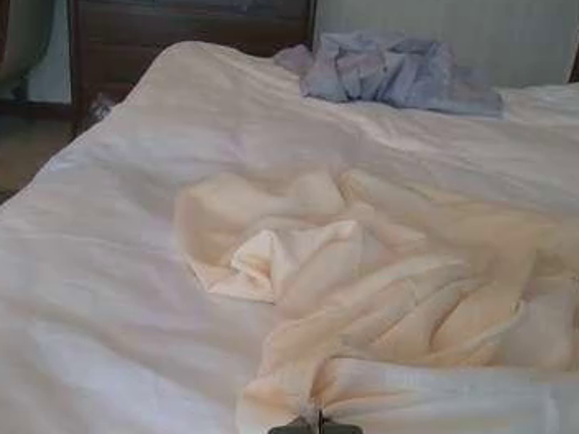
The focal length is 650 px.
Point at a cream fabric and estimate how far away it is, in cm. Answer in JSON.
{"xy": [500, 332], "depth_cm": 35.6}
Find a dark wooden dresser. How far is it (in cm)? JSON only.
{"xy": [135, 4], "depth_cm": 295.9}
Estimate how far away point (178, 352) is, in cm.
36.2
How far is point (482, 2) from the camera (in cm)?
350.3
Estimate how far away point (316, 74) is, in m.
1.182
